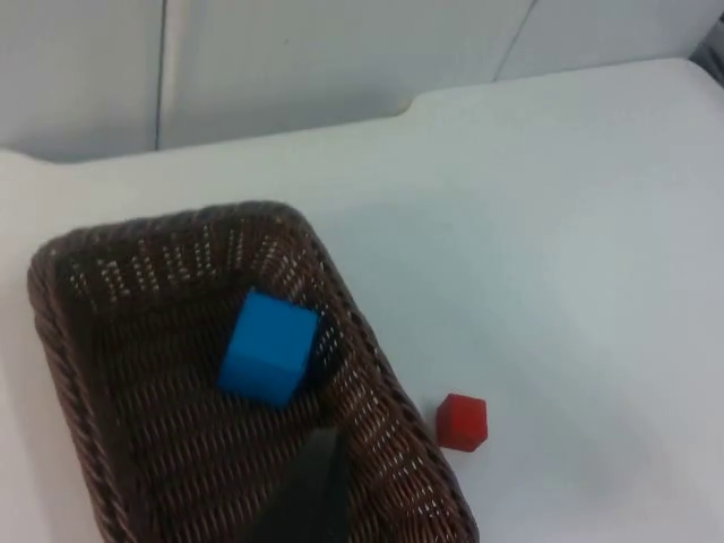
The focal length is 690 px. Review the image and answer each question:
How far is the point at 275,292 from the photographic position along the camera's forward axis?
1.730 feet

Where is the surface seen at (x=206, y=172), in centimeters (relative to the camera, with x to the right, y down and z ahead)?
(-13.9, -9.7, 60.6)

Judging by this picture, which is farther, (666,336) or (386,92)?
(386,92)

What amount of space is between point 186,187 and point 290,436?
24.2cm

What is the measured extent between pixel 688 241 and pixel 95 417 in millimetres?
622

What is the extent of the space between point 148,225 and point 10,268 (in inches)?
4.53

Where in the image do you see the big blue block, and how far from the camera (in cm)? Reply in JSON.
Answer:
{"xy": [268, 347], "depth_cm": 43.9}

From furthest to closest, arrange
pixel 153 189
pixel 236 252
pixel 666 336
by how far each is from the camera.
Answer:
pixel 666 336 > pixel 153 189 > pixel 236 252

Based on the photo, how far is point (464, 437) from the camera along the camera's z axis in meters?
0.488

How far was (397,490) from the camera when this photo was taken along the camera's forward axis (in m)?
0.444

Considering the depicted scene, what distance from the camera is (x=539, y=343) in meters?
0.598

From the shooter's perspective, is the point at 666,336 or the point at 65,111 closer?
the point at 65,111

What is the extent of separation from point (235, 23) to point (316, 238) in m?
0.200

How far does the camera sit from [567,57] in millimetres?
862

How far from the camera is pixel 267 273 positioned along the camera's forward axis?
52.4 cm

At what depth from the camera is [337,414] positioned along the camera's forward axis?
0.482m

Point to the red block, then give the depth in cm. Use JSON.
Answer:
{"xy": [462, 420], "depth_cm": 49.3}

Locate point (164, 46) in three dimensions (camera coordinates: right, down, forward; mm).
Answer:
(-160, -187, 553)

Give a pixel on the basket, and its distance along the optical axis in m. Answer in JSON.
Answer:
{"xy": [136, 453], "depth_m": 0.435}

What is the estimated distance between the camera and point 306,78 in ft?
2.171
